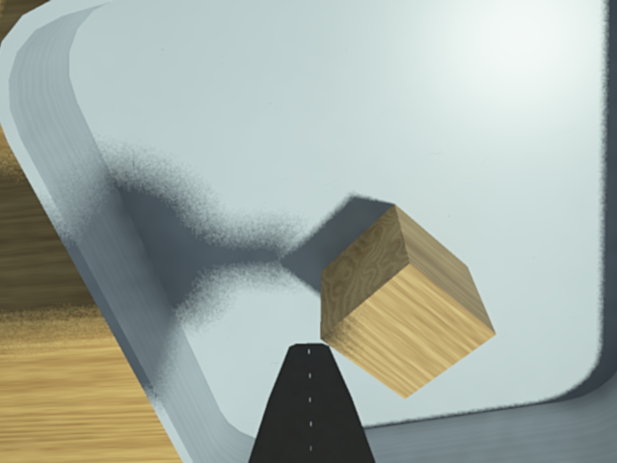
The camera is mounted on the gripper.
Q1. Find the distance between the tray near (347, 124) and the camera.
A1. approximately 15.7 centimeters

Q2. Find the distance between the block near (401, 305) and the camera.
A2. approximately 14.5 centimeters

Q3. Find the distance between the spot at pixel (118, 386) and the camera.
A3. approximately 21.7 centimeters

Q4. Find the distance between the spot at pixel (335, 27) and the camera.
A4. approximately 14.4 centimeters

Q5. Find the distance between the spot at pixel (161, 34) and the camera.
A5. approximately 14.6 centimeters

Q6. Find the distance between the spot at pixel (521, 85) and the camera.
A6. approximately 15.0 centimeters

